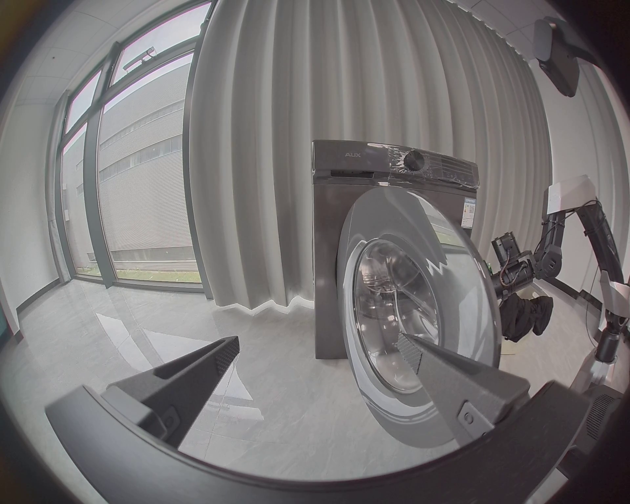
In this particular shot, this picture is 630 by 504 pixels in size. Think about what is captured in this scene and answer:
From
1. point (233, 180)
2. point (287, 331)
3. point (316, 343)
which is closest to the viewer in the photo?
point (316, 343)

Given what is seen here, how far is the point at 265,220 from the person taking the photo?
0.904 m

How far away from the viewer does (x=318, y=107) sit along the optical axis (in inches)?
28.15

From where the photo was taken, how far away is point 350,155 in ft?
1.387

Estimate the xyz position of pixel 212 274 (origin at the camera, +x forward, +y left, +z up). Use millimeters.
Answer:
(962, 632, -137)

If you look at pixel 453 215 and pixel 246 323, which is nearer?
pixel 453 215

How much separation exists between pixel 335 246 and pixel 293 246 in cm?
50.4

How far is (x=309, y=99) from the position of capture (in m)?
0.680

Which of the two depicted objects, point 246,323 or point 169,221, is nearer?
point 246,323

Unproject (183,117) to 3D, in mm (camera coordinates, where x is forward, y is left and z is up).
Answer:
(722, 814, 841)

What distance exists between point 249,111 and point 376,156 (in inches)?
29.24

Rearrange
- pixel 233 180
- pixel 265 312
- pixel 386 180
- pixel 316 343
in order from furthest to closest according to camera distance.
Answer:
pixel 265 312 → pixel 233 180 → pixel 316 343 → pixel 386 180

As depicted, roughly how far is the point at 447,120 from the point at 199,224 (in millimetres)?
1592

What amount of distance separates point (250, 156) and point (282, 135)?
200 millimetres

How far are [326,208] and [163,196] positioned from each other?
1331 mm

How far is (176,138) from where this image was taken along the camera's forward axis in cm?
85.4

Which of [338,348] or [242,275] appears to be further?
[242,275]

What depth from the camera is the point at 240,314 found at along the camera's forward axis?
1.004 meters

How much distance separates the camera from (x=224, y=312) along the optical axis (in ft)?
3.323

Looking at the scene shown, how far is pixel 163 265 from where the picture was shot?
4.037 ft

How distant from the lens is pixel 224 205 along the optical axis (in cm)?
85.8

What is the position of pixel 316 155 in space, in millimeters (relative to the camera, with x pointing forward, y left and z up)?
(423, -6, 262)

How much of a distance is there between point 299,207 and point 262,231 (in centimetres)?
24.4
